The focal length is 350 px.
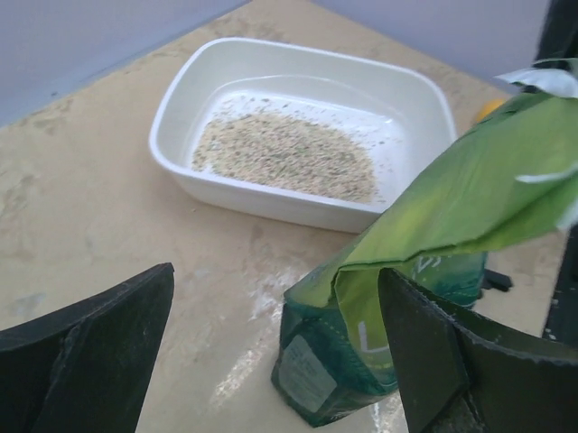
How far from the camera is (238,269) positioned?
15.49 inches

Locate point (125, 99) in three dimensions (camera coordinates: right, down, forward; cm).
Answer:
(-25.7, -18.1, 52.9)

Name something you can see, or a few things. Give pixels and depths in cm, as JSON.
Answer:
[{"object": "white shallow plastic tray", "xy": [270, 197], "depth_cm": 36.5}, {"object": "crinkled green bag", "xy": [452, 198], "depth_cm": 11.6}]

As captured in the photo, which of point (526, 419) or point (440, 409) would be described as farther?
point (440, 409)

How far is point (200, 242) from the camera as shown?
0.407 metres

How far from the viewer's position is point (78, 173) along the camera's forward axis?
1.452ft

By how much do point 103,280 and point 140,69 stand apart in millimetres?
373

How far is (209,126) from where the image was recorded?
1.663 feet

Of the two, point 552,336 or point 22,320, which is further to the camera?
point 552,336

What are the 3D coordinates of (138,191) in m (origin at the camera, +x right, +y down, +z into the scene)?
(-0.195, -0.035, 0.437)

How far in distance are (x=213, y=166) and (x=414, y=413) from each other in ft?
1.332

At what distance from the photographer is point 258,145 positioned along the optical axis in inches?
19.20

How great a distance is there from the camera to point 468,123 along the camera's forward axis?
1.915ft

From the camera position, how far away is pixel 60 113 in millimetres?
499

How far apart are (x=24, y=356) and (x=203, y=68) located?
491mm

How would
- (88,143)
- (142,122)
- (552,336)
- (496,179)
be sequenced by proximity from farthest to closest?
(142,122) → (88,143) → (552,336) → (496,179)

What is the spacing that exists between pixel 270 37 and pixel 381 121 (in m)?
0.290

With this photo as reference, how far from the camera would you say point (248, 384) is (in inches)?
12.92
